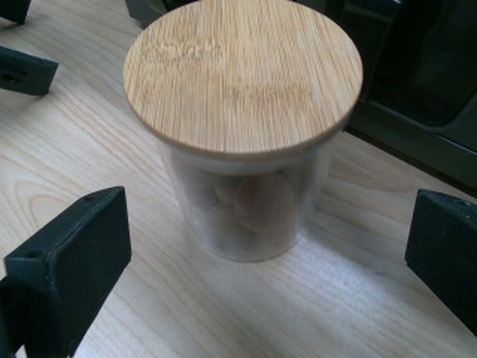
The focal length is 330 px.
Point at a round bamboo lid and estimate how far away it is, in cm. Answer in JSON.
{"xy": [243, 73], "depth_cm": 8.7}
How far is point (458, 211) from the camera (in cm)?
8.0
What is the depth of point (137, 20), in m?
0.247
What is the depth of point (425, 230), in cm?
9.1
